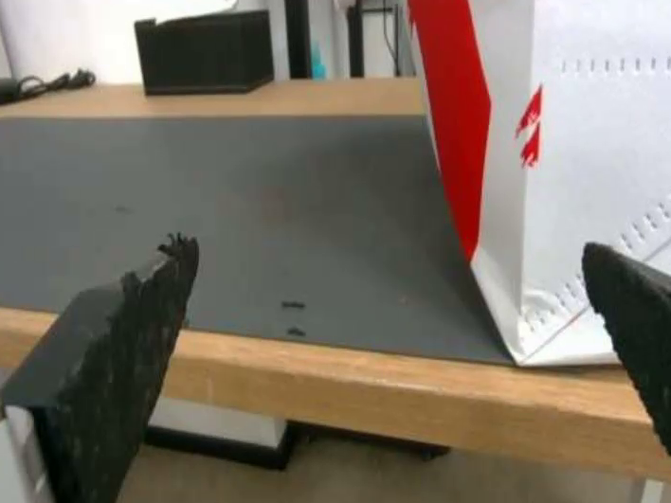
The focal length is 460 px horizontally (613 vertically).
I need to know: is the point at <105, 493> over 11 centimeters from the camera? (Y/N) N
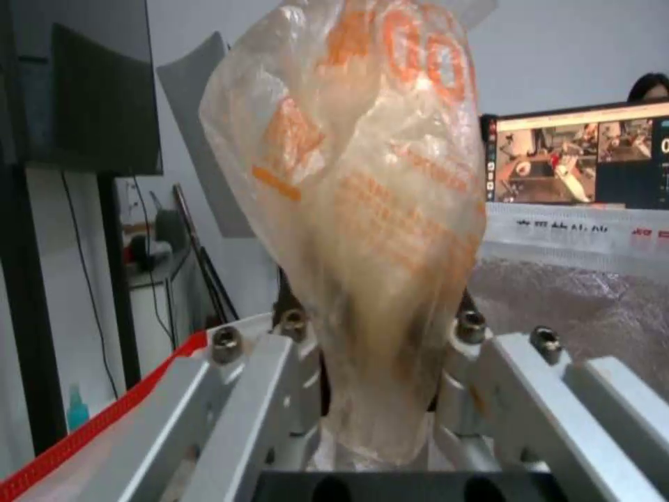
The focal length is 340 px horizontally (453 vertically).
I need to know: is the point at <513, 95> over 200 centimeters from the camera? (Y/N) Y
